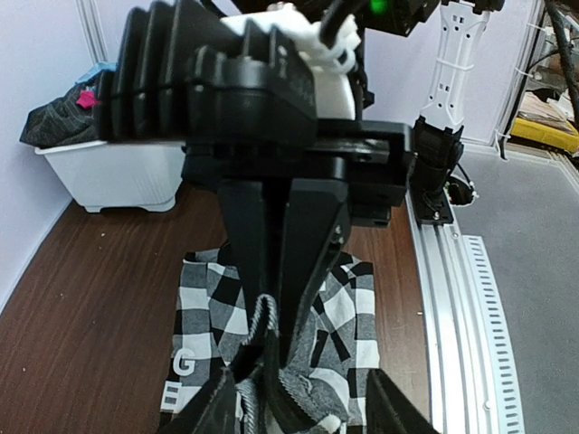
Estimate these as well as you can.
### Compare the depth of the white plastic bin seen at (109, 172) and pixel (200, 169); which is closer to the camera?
pixel (200, 169)

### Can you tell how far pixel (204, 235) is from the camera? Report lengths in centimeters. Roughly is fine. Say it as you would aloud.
forty-eight centimetres

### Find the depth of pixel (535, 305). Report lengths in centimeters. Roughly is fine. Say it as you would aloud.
thirty-six centimetres

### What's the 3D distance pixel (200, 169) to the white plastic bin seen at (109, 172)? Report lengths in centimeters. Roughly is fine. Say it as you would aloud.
forty-two centimetres

